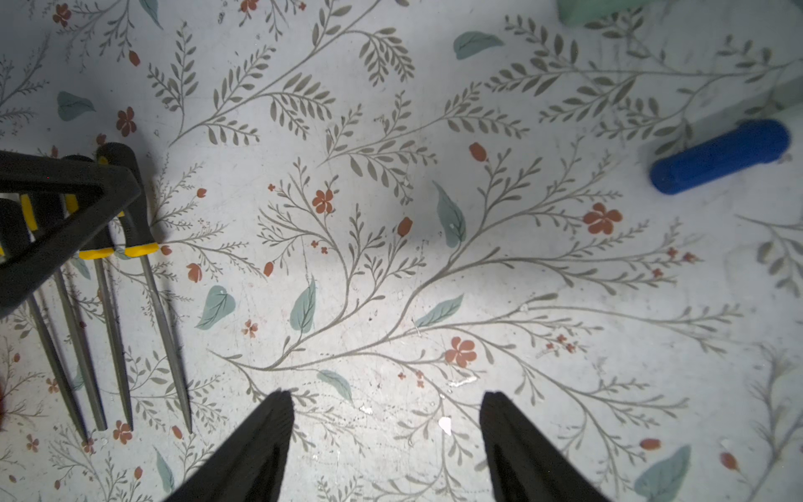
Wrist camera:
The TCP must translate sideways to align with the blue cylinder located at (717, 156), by 0.131 meters right.
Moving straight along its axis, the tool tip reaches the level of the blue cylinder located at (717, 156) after 0.054 meters.
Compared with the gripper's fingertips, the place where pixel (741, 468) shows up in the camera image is lower.
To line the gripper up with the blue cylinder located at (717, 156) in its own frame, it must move 0.067 meters up.
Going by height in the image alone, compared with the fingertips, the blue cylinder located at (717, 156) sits higher.
